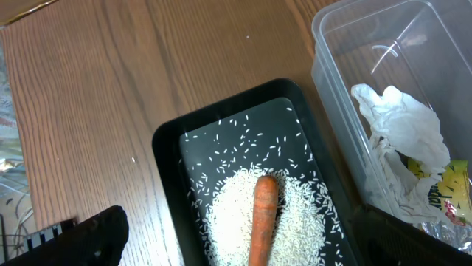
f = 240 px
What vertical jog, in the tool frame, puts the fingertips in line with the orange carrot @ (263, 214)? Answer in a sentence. You'd move 12.6 cm down.
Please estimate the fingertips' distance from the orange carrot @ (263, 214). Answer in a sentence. I'd put it at 18.3 cm.
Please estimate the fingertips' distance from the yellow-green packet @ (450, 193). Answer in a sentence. I'd put it at 27.9 cm.
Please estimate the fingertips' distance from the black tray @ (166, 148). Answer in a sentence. I'd put it at 22.8 cm.
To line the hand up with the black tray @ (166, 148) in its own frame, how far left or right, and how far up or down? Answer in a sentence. Move 9.1 cm left and 7.9 cm down.
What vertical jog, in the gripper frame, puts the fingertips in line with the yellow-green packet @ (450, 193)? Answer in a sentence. Shift 9.7 cm down.
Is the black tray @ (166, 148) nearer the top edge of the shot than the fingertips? Yes.
